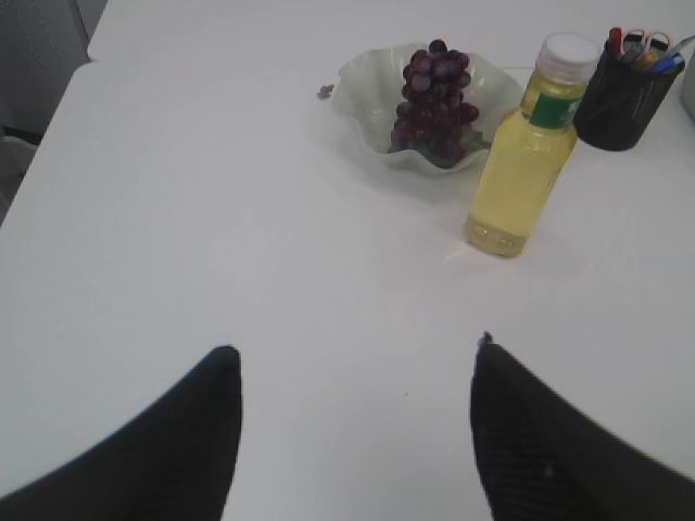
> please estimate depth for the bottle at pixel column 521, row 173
433mm
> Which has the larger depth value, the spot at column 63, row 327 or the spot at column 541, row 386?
The spot at column 63, row 327
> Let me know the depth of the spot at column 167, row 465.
75mm
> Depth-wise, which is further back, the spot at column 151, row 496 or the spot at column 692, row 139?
The spot at column 692, row 139
